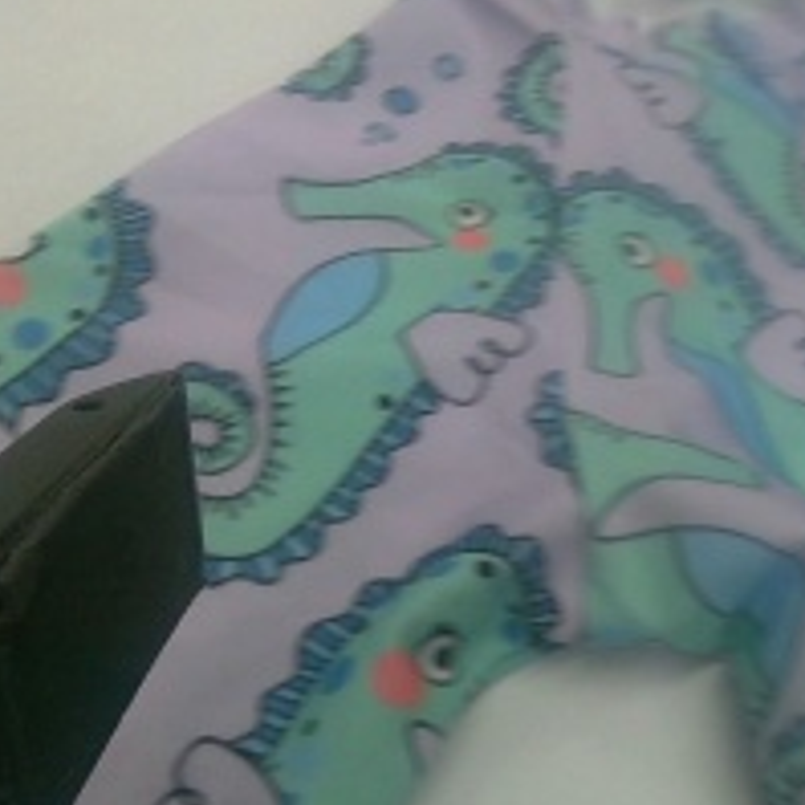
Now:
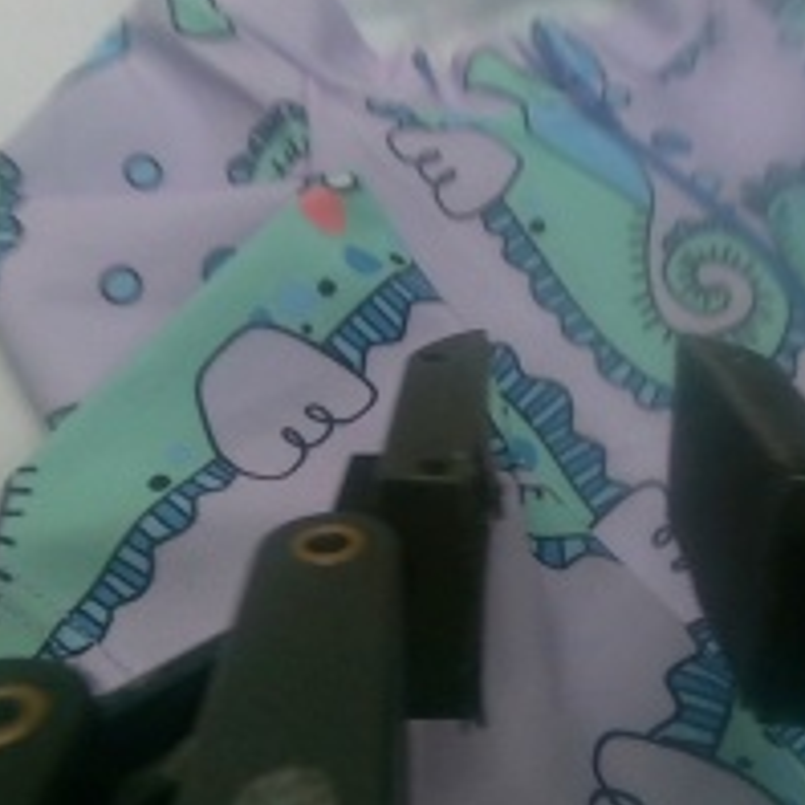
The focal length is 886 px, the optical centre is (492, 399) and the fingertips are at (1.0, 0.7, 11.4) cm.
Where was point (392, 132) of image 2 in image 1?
[620, 66]
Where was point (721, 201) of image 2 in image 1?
out of view
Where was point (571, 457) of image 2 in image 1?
[742, 284]
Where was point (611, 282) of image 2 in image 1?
[768, 184]
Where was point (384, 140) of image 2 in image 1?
[613, 71]
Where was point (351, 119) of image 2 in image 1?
[591, 54]
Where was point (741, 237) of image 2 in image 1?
out of view
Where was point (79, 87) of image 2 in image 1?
[408, 3]
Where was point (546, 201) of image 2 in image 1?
[724, 127]
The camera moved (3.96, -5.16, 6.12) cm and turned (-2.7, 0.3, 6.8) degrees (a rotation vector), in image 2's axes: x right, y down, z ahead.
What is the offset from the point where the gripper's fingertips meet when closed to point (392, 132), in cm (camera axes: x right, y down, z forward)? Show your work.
Match in image 1: (620, 66)
Lens distortion: small
With the camera's turn undone = (620, 66) rotated by (2.7, -0.3, -6.8) degrees = (574, 5)
Shift in x = 574 - 392 = 182 px
Pixels from centre = 574 - 492 = 82 px
Depth = (focal length * move right - pixels from centre * move ahead) / shift = (886 * 3.96 - 82 * 6.12) / 182 = (3508.56 - 501.84) / 182 = 3006.72 / 182 = 16.5 cm
Right of the camera = (x - centre x) * depth / focal length = (392 - 492) * 16.5 / 886 = -1.9 cm
Down from the camera = (y - centre y) * depth / focal length = (132 - 399) * 16.5 / 886 = -5.0 cm
Offset = (right, down, depth) - fingertips = (-1.9, -5.0, 16.5) - (1.0, 0.7, 11.4) = (-2.9, -5.7, 5.1) cm
Between the fingers? no
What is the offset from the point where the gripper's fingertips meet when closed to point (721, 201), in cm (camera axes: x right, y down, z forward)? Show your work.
Match in image 1: out of view, so can't triangulate
Depth: about 17.2 cm
Right of the camera = (x - centre x) * depth / focal length = (721 - 492) * 17.2 / 886 = 4.4 cm
Down from the camera = (y - centre y) * depth / focal length = (201 - 399) * 17.2 / 886 = -3.8 cm
Offset = (right, down, depth) - fingertips = (4.4, -3.8, 17.2) - (1.0, 0.7, 11.4) = (3.4, -4.5, 5.8) cm
Between the fingers? no
